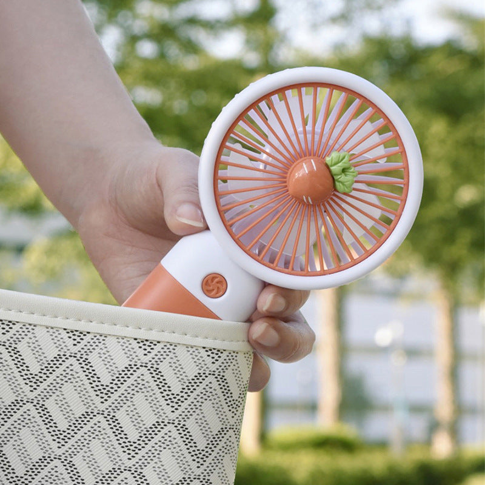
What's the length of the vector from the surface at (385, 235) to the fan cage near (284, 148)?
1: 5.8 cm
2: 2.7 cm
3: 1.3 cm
1
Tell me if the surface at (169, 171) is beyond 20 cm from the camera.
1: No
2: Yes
2
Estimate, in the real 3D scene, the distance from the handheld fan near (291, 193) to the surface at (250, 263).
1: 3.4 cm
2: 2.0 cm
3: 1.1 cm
1
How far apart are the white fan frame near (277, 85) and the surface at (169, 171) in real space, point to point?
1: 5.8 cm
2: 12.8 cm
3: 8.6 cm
3
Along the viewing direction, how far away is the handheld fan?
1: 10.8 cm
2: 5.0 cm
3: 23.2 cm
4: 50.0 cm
4
